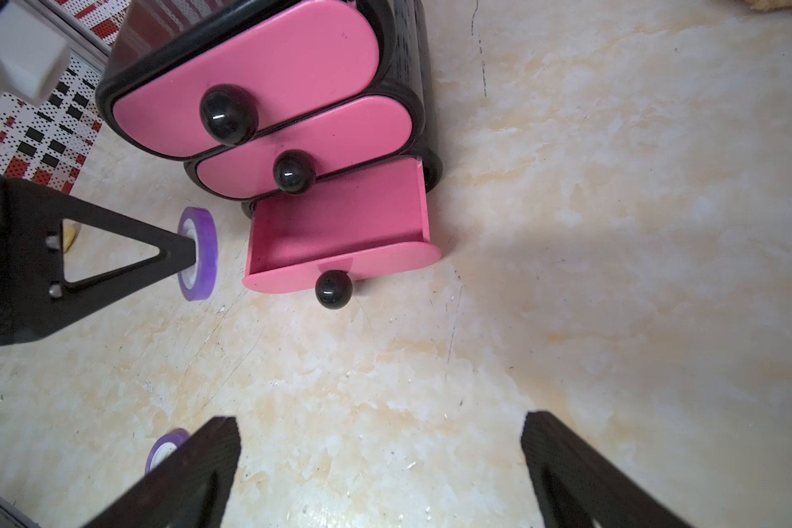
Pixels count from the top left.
The lateral and vertical move bringing the gripper in line with the glossy black knob seen at (x=227, y=110) is 8.5 centimetres left and 8.1 centimetres up.
For the fingertips to be even with the purple tape roll seen at (x=196, y=279), the arm must advance 10.7 centimetres.
The glossy black knob seen at (x=227, y=110) is at a depth of 17.3 centimetres.
Seen from the wrist camera, the purple tape roll seen at (x=196, y=279) is offset from the fingertips by 11.5 centimetres left.
